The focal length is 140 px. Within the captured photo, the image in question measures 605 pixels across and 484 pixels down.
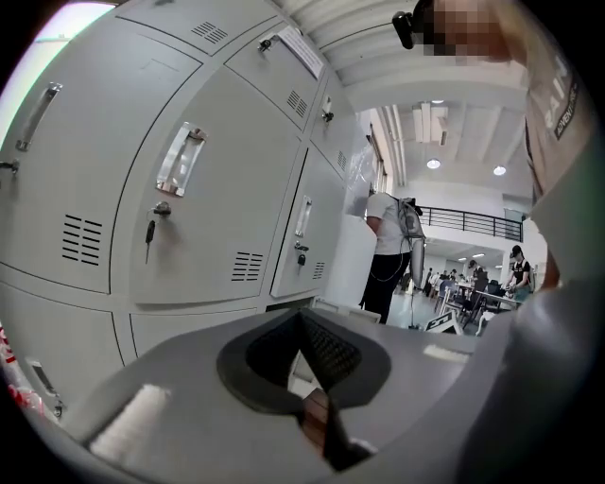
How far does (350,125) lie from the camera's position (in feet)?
1.846

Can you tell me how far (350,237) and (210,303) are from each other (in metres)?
0.548

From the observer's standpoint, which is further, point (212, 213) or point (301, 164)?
point (301, 164)

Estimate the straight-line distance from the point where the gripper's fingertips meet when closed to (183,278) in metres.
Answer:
0.209

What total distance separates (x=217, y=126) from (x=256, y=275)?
30.4cm

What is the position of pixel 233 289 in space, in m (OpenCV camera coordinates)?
(-0.136, 0.099, 0.266)

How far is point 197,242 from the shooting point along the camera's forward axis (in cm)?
19.8

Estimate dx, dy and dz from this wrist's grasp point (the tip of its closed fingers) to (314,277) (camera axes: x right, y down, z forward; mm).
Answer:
(39, 74, 380)

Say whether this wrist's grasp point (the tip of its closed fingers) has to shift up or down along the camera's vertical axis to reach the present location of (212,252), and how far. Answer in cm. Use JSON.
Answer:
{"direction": "up", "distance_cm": 3.3}

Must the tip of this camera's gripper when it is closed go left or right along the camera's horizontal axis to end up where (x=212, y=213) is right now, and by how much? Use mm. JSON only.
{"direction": "left", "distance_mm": 153}

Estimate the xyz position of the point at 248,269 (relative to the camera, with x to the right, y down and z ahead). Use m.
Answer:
(-0.111, 0.061, 0.288)

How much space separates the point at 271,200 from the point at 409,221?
1069 mm

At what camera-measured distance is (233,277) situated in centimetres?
26.3

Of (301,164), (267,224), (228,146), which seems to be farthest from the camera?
(301,164)

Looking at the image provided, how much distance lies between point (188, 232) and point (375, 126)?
17.243 feet

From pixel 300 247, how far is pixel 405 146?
21.017ft

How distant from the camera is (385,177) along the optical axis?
5.385 m

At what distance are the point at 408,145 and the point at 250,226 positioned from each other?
21.264 feet

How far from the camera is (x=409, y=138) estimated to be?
361.8 centimetres

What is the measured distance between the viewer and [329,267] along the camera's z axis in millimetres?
583

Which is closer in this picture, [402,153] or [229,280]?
[229,280]

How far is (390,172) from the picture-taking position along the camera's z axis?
5263 millimetres

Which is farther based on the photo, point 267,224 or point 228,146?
point 267,224

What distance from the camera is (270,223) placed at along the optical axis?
0.316m

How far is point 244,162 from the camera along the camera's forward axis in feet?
0.780

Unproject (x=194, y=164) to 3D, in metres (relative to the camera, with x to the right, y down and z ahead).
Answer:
(-0.161, -0.117, 0.172)

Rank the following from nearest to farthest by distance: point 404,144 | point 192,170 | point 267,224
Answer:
point 192,170
point 267,224
point 404,144
